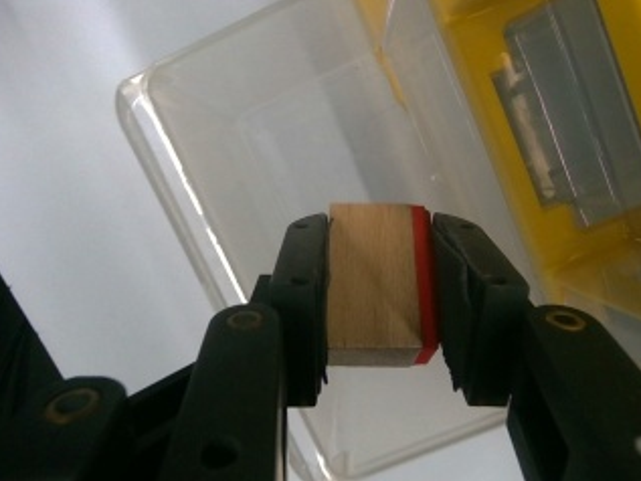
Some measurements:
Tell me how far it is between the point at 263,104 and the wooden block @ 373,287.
About 24.0cm apart.
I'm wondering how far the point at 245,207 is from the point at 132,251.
Roughly 8.4cm.
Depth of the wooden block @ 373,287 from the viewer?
That's 8.2cm.
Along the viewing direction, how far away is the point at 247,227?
Looks like 30.6cm.
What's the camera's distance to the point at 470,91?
Depth: 17.8cm.
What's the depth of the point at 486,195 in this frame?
Depth: 19.4cm.
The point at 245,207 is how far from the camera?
The depth is 30.4cm.
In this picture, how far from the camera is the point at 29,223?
Depth: 30.8cm.
